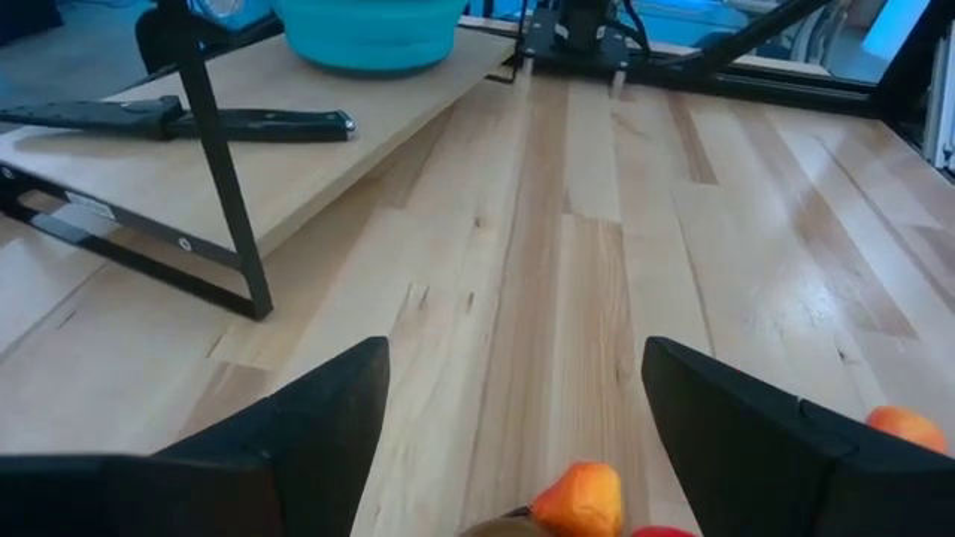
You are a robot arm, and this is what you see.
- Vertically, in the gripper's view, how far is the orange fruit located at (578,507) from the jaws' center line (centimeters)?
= 8.4 down
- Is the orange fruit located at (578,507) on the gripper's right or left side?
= right
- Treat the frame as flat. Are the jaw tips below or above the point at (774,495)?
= Above.
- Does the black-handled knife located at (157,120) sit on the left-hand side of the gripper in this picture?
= Yes.
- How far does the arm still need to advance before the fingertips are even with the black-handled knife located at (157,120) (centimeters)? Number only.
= 20.5
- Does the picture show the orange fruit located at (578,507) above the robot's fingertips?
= No.
